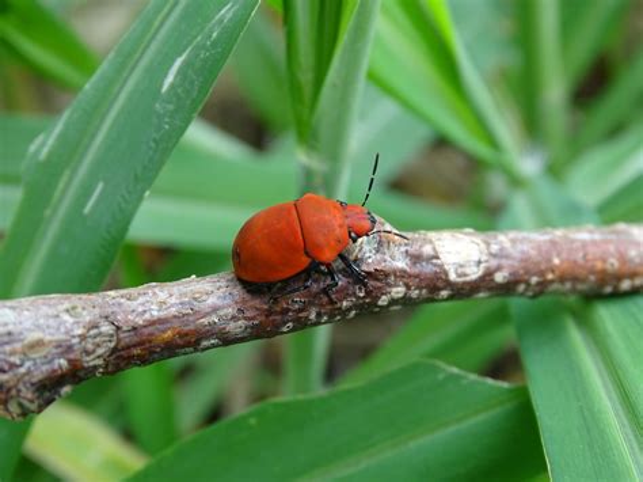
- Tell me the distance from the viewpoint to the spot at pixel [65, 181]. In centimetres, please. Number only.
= 9.5
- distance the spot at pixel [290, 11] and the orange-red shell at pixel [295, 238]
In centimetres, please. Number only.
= 1.9
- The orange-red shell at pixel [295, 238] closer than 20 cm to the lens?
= Yep
